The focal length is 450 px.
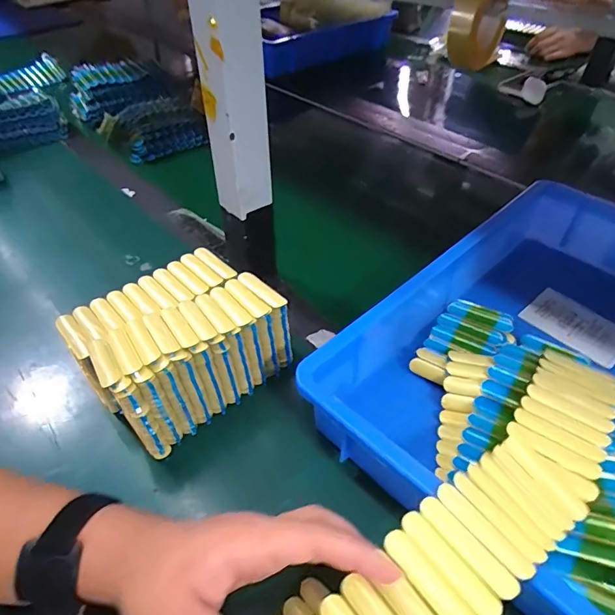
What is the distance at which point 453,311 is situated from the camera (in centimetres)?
46.4

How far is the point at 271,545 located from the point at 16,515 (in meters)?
0.180

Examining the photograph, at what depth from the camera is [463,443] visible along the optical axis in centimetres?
37.5

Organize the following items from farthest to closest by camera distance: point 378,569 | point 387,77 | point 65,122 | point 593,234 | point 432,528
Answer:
point 387,77 > point 65,122 > point 593,234 > point 432,528 > point 378,569

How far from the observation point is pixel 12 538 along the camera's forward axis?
296mm

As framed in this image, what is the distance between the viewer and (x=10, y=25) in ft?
4.332

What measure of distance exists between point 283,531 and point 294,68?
43.14 inches

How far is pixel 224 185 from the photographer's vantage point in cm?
45.7

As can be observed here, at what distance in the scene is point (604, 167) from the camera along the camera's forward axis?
1.091 meters

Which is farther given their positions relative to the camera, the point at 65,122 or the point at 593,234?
the point at 65,122

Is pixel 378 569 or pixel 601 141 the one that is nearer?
pixel 378 569

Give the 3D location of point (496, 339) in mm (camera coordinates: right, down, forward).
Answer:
(181, 30, 435)

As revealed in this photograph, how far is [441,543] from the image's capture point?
0.259m

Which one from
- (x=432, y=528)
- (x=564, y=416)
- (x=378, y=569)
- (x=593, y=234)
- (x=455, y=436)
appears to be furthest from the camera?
(x=593, y=234)

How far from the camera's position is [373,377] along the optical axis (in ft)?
1.399

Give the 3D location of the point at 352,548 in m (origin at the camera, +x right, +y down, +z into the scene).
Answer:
(0.023, 0.125, 0.234)

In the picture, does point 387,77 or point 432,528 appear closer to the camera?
point 432,528

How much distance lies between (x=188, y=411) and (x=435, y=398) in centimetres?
22.0

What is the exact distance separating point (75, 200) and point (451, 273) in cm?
57.7

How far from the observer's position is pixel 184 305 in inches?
16.07

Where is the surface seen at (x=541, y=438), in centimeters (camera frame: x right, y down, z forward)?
(17.0, 9.5, 33.0)

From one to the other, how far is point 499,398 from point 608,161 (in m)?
0.986

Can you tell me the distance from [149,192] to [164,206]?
0.029m
